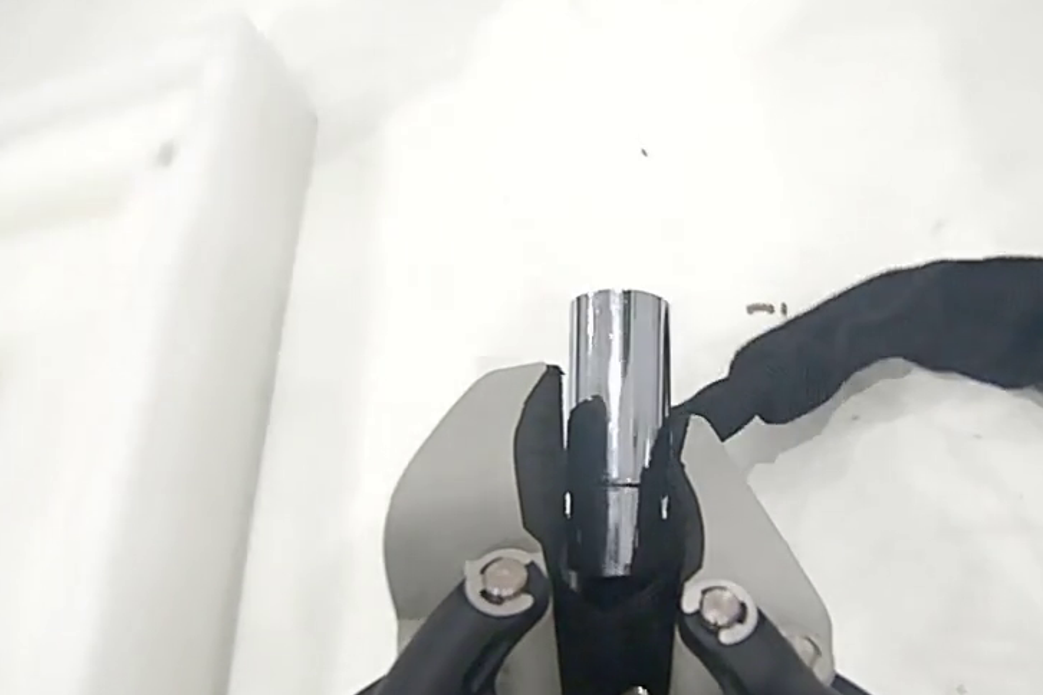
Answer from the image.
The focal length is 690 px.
Is the width of the silver cylinder at (619, 328) above 40 mm? Format: JSON
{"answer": false}
Tell me how far into the scene the silver cylinder at (619, 328) sits, measured from the camera. (Unit: millimeters) Format: JSON
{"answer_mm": 127}
